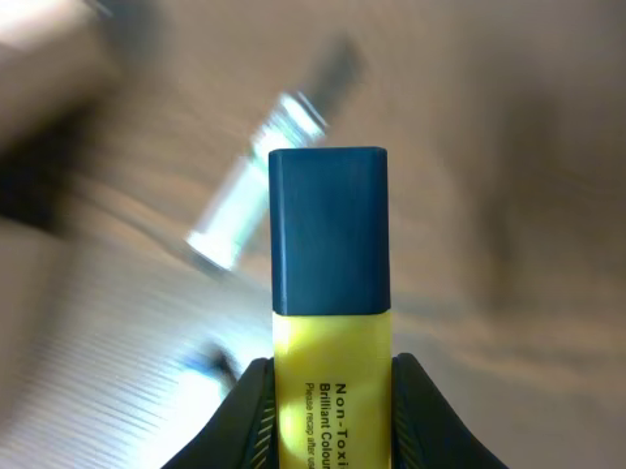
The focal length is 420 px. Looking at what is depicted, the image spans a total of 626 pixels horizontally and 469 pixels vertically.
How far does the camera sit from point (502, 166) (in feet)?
0.690

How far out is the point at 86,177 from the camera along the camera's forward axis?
0.262m

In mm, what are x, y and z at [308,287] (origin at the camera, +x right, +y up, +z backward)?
(-1, -10, -81)

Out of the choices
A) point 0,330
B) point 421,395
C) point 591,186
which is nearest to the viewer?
point 421,395

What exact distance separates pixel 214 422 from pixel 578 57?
238mm

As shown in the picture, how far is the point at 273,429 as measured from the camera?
8.0cm

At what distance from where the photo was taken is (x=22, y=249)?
0.881 feet

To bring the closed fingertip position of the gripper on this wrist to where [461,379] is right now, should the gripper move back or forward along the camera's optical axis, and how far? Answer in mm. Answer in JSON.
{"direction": "forward", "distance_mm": 113}

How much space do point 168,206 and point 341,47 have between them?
13.3 centimetres

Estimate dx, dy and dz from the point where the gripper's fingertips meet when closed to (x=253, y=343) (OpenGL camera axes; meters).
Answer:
(-0.038, -0.025, -0.138)

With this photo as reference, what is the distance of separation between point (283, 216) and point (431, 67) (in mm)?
178

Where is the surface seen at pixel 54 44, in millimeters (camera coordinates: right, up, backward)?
(-161, 119, -274)

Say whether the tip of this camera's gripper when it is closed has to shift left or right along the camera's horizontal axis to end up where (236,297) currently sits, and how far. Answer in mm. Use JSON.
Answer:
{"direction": "left", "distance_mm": 48}

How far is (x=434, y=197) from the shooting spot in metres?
0.217

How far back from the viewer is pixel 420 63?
0.731 feet

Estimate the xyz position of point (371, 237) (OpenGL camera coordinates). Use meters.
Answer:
(0.011, -0.001, -0.080)

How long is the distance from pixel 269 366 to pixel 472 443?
0.137ft

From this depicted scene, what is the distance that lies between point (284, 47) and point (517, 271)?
0.575ft

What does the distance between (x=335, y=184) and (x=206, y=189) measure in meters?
0.177

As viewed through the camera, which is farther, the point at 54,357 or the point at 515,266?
the point at 54,357

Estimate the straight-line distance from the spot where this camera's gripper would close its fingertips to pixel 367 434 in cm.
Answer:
1.7

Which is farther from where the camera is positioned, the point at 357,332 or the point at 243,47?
the point at 243,47

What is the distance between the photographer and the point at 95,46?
0.267 m

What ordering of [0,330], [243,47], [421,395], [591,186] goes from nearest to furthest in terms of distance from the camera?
[421,395] → [591,186] → [243,47] → [0,330]

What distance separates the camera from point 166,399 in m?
0.242

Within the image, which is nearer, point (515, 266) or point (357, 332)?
point (357, 332)

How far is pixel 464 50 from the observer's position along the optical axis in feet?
0.716
